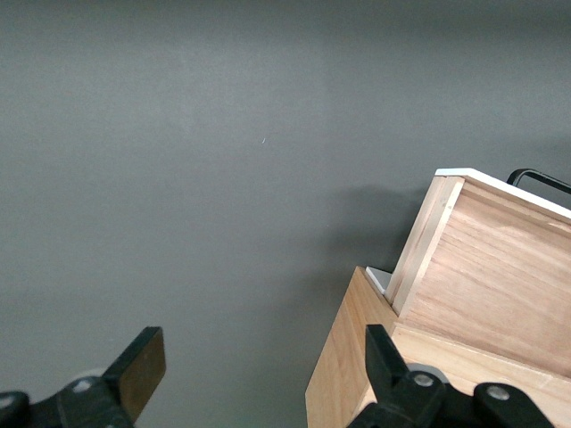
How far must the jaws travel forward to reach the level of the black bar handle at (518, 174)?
26.1 centimetres
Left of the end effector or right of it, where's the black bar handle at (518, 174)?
Right
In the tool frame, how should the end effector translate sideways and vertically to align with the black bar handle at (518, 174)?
Right: 28.9 centimetres / up: 9.3 centimetres
